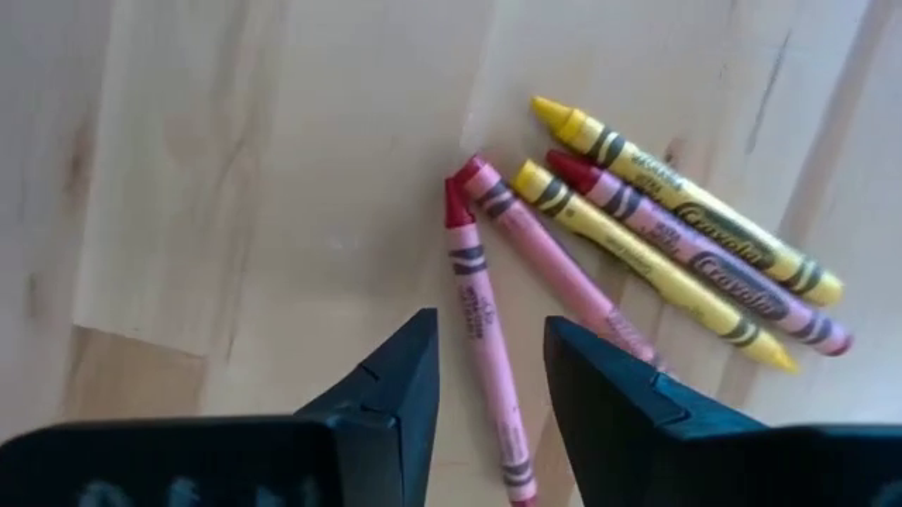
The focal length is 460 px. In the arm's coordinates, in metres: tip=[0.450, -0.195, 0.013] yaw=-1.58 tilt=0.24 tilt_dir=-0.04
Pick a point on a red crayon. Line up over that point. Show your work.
Red crayon: pixel (481, 338)
Where the gripper would land: (500, 319)
Gap right in the image ~ -0.005 m
Gap up in the image ~ -0.005 m
Image right, in the arm's axes = (cos(yaw), sin(yaw)) = (cos(-1.58), sin(-1.58)) = (-0.009, -1.000)
Image up, in the arm's axes = (-sin(yaw), cos(yaw)) = (1.000, -0.009)
Move = gap right * image right + gap up * image up = -0.005 * (-0.009, -1.000) + (-0.005) * (1.000, -0.009) = (-0.005, 0.005) m
Goal = tip + move = (0.450, -0.195) + (-0.005, 0.005) = (0.445, -0.190) m
Length of the move = sqrt((-0.005)**2 + 0.005**2) = 0.007 m
Lined up to begin with (within 0.02 m)? 0.007 < 0.02, so yes
